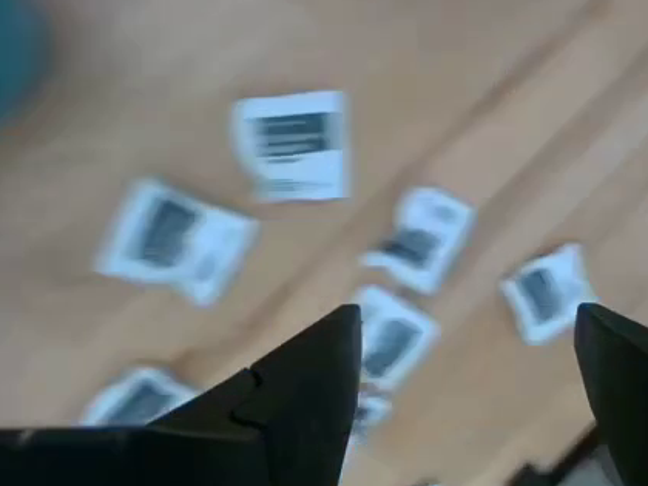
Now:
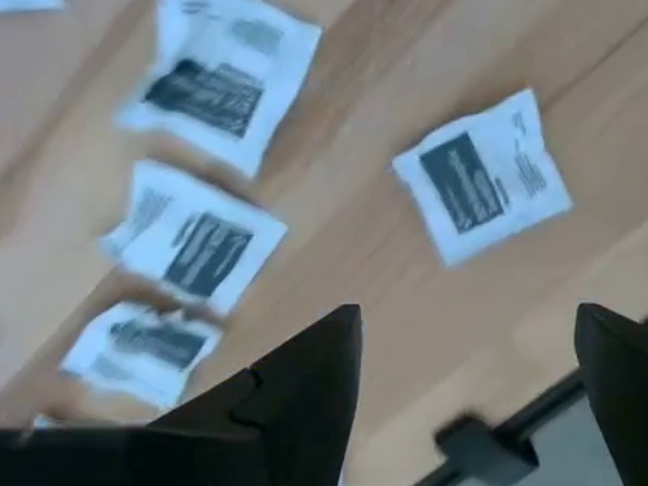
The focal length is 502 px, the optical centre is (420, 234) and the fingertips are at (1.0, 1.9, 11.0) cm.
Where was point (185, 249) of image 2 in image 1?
[379, 343]
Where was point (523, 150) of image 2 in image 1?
[572, 276]
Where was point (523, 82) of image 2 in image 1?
[570, 238]
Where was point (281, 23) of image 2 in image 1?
[457, 207]
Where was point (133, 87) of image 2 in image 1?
[373, 241]
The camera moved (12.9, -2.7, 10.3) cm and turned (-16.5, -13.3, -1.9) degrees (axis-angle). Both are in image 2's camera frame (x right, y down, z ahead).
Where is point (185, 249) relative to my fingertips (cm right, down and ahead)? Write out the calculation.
In image 1: (379, 343)
Lens distortion: small
Corrected for the turn = (379, 343) rotated by (16.5, 13.3, 1.9) degrees = (495, 197)
Disparity in x = 495 − 185 = 310 px
Pixels from centre = 495 − 420 = 75 px
Depth = (focal length × move right − pixels from centre × move ahead) ÷ disparity = (502 × 12.9 − 75 × 10.3) ÷ 310 = (6475.8 − 772.5) ÷ 310 = 5703.3 ÷ 310 = 18.4 cm
Right of the camera = (x − centre x) × depth ÷ focal length = (185 − 420) × 18.4 ÷ 502 = -8.6 cm
Down from the camera = (y − centre y) × depth ÷ focal length = (249 − 234) × 18.4 ÷ 502 = 0.5 cm
Offset = (right, down, depth) − fingertips = (-8.6, 0.5, 18.4) − (1.0, 1.9, 11.0) = (-9.6, -1.4, 7.4) cm
Is that point where the fingertips would close? no
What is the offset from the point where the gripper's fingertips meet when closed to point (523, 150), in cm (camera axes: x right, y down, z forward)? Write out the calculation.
In image 1: (572, 276)
Lens distortion: small
Corrected for the turn = (572, 276) rotated by (16.5, 13.3, 1.9) degrees = (717, 134)
Disparity in x = 717 − 523 = 194 px
Pixels from centre = 717 − 420 = 297 px
Depth = (focal length × move right − pixels from centre × move ahead) ÷ disparity = (502 × 12.9 − 297 × 10.3) ÷ 194 = (6475.8 − 3059.1) ÷ 194 = 3416.7 ÷ 194 = 17.6 cm
Right of the camera = (x − centre x) × depth ÷ focal length = (523 − 420) × 17.6 ÷ 502 = 3.6 cm
Down from the camera = (y − centre y) × depth ÷ focal length = (150 − 234) × 17.6 ÷ 502 = -2.9 cm
Offset = (right, down, depth) − fingertips = (3.6, -2.9, 17.6) − (1.0, 1.9, 11.0) = (2.6, -4.8, 6.6) cm
Is that point where the fingertips would close? no
